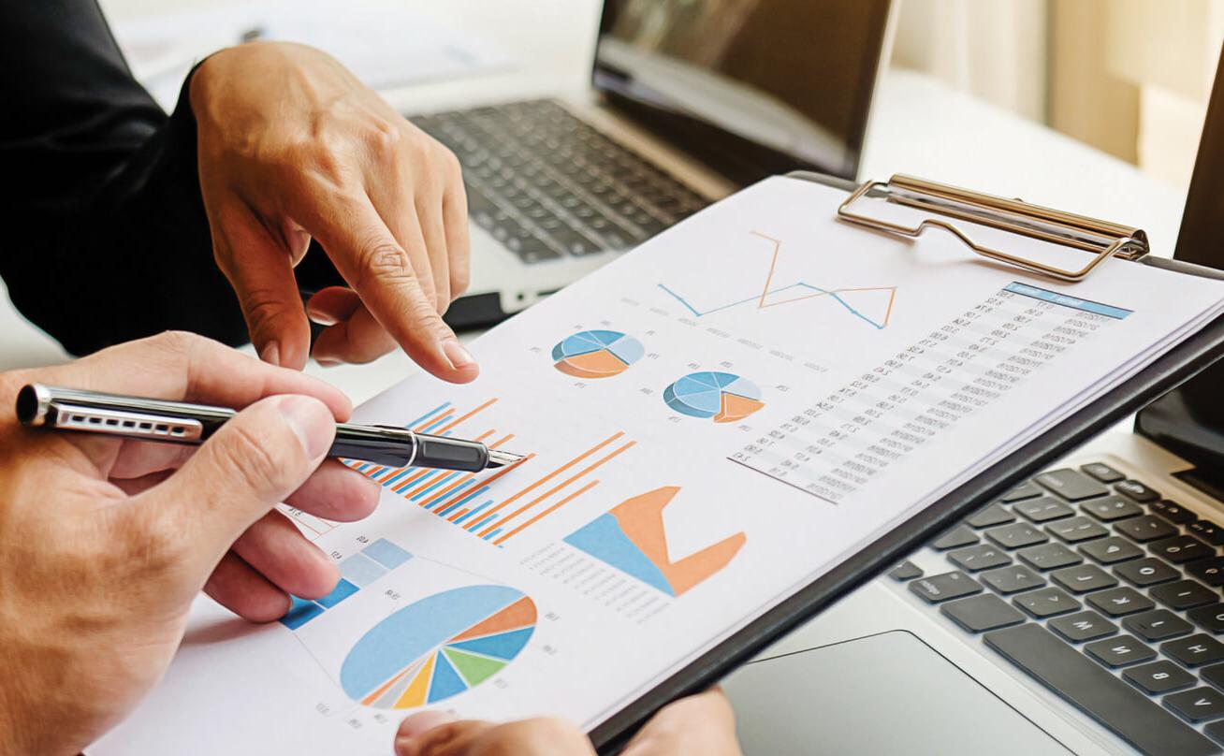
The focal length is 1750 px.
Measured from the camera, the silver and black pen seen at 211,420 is 50.8 cm away.
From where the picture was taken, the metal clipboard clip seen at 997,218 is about 58.1 cm away.
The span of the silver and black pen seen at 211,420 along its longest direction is 14.4 cm.
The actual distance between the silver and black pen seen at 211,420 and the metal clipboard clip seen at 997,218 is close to 26.3 cm.
